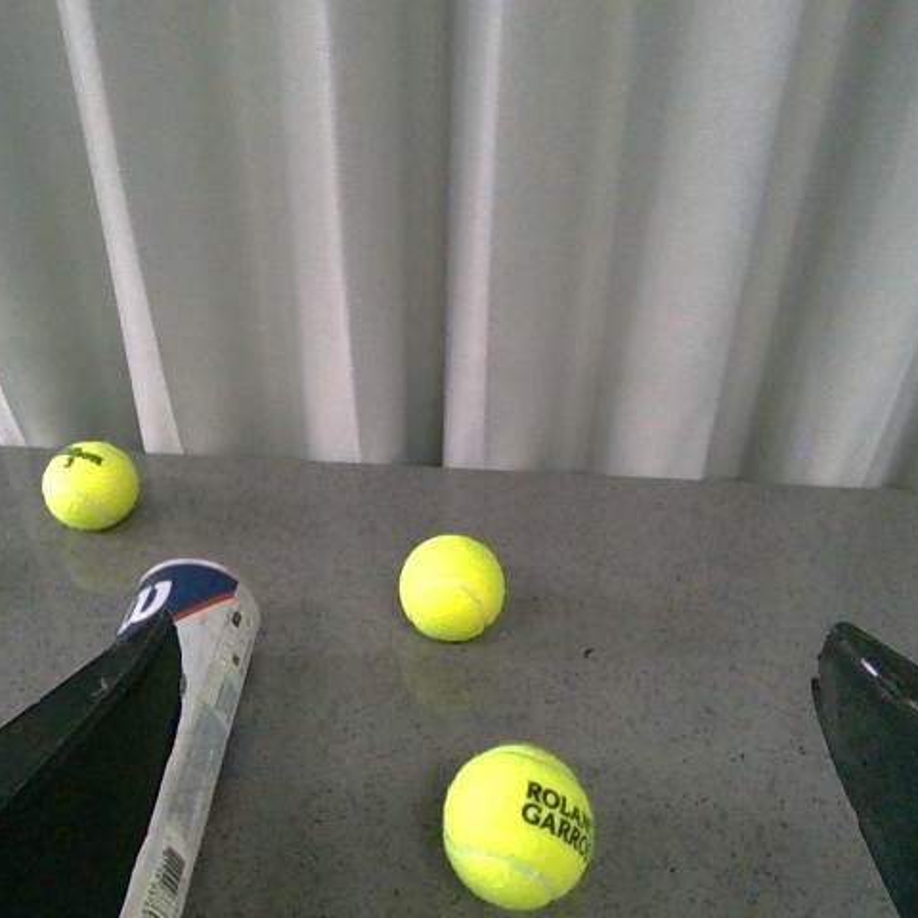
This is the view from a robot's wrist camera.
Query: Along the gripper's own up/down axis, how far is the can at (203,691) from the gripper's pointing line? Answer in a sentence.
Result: The tool-frame vertical offset from the gripper line to the can at (203,691) comes out to 21.9cm down.
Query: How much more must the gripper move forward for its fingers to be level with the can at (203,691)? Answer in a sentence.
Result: The forward distance from the fingertips along the tool axis to the can at (203,691) is 19.9cm.
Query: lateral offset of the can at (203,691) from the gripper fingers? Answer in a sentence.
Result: In the left-right direction, the can at (203,691) is displaced from the claw by 12.0cm to the left.
